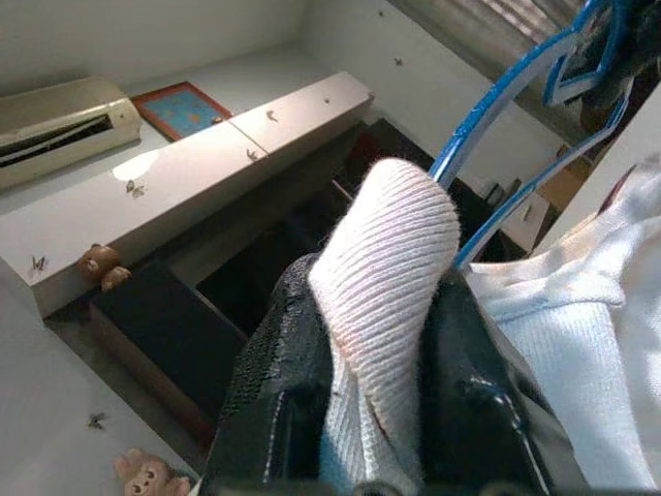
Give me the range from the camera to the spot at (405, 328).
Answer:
6.2 cm.
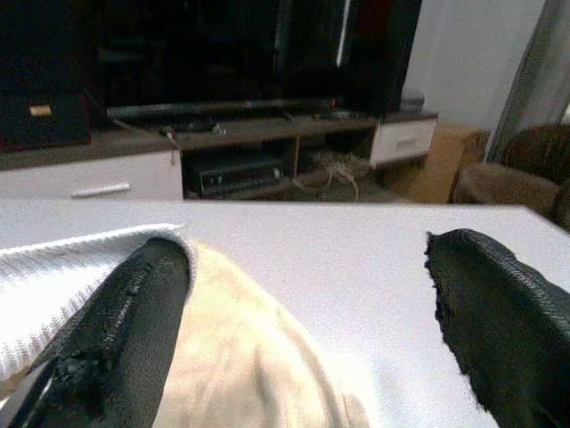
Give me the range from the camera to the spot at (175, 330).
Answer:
9.2 cm.
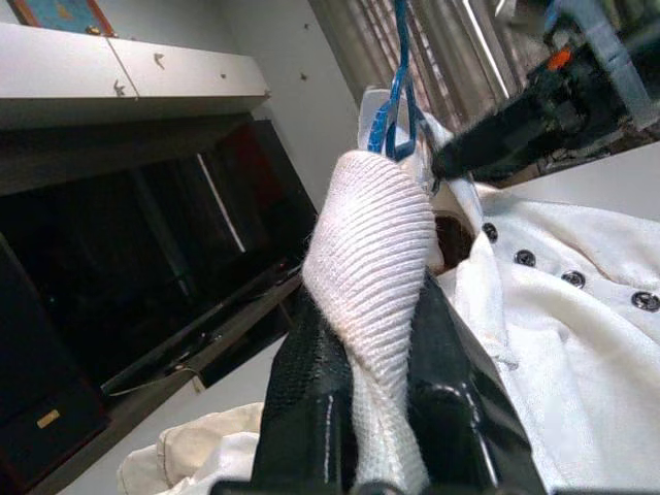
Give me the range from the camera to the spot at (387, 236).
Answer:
6.5 cm.
